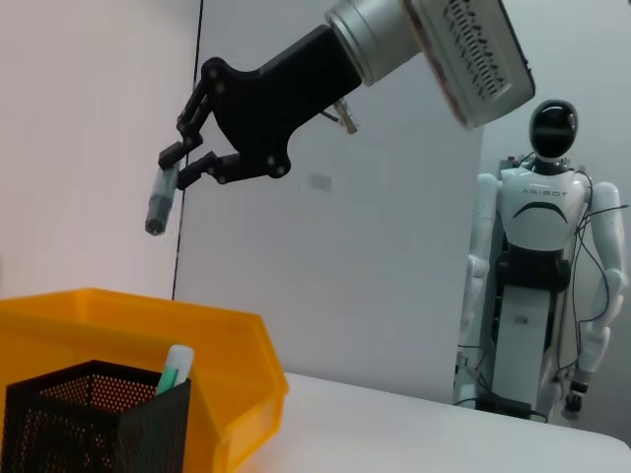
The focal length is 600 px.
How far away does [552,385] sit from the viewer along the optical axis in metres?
2.36

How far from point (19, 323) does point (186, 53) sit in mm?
499

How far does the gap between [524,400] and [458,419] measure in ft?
6.28

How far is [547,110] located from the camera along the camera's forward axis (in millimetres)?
2083

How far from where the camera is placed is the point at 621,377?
260.1 centimetres

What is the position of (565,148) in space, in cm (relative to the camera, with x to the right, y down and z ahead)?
(88.9, -31.5, 210.2)

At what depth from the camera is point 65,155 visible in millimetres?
634

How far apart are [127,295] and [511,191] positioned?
6.460ft

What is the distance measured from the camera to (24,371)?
452 millimetres

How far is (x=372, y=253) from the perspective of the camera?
2.599 feet

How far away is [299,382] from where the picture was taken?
2.525 feet

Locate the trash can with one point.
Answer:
(148, 325)

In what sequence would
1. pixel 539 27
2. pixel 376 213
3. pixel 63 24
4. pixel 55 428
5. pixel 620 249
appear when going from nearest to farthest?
pixel 55 428, pixel 63 24, pixel 376 213, pixel 620 249, pixel 539 27

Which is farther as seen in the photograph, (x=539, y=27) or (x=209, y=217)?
(x=539, y=27)

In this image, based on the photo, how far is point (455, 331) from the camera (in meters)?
0.77

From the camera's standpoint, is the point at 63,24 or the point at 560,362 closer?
the point at 63,24

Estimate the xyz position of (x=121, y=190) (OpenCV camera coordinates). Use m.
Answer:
(-0.226, -0.058, 0.727)

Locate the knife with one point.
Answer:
[158, 202]

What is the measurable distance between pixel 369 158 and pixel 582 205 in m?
1.68
